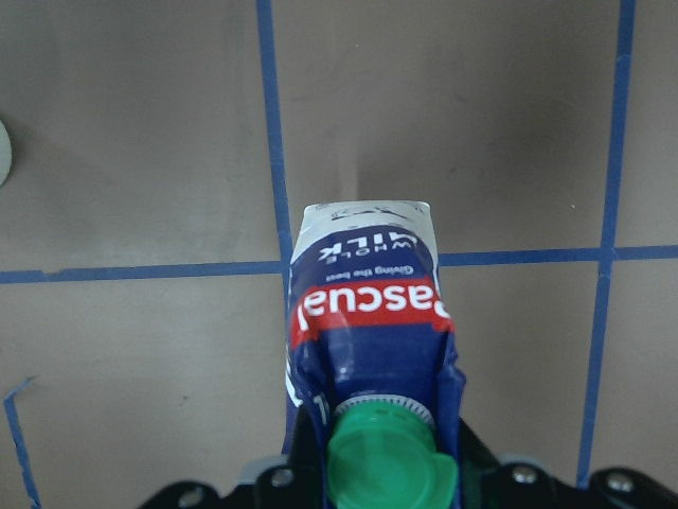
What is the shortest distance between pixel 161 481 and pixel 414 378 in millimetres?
384

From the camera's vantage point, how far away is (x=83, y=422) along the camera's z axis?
16.36 inches

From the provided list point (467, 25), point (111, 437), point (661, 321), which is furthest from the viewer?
point (111, 437)

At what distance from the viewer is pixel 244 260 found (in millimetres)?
372

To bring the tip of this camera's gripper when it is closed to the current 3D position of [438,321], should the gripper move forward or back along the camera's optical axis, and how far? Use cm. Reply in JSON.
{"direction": "back", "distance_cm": 2.4}

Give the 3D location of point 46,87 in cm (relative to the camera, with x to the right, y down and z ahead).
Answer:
(-20.5, -11.6, 34.1)

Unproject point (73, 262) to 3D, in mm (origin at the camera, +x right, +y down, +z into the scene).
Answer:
(-205, 6, 376)

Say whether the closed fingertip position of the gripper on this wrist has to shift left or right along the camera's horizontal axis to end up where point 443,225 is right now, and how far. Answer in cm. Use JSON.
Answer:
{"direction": "right", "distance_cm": 6.3}

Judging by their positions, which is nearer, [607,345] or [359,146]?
[359,146]

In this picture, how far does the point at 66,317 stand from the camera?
38.9 centimetres

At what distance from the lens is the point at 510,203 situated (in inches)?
13.98

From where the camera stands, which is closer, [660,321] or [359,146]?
[359,146]

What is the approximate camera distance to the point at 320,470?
5.21 inches

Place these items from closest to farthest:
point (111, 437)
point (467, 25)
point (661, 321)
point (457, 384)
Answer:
point (457, 384), point (467, 25), point (661, 321), point (111, 437)

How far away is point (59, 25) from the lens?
1.082 ft

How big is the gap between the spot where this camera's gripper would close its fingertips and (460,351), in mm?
243

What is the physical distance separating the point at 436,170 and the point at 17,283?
33.2 centimetres

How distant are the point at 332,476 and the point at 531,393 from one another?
1.037 feet

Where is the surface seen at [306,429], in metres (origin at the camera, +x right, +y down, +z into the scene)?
(-0.010, 0.049, 0.137)

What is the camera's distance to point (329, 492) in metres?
0.129

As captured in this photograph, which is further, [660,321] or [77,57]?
[660,321]

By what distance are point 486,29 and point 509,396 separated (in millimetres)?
276

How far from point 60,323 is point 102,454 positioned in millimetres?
123

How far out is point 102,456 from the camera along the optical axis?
0.424 m

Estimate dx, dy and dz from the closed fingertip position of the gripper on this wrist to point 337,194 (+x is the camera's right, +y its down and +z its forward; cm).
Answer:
(-1.5, -10.1, 19.7)

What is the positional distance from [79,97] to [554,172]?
0.337m

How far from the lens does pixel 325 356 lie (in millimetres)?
138
